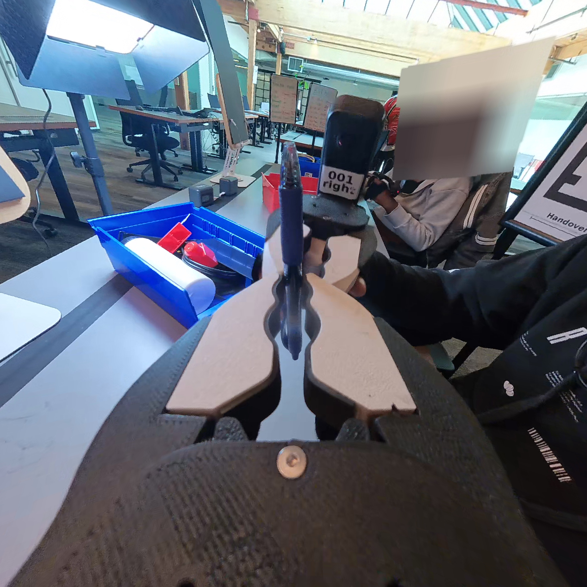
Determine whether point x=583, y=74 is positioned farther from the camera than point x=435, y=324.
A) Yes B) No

A

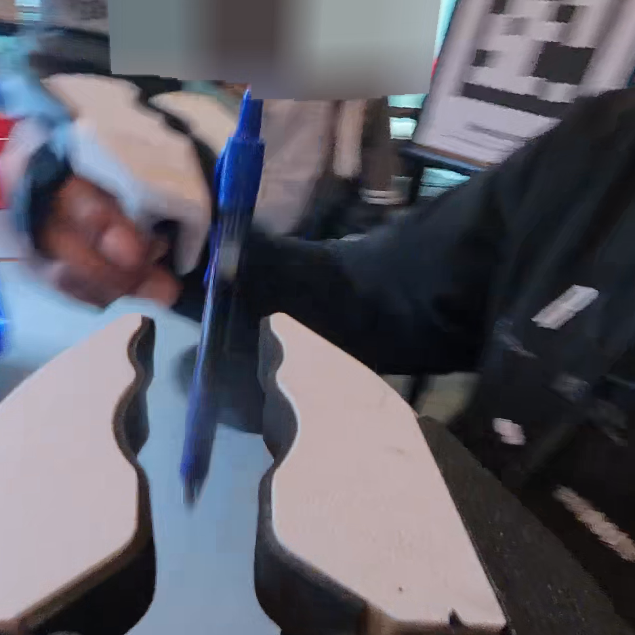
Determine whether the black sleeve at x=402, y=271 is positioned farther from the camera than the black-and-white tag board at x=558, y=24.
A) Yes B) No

B

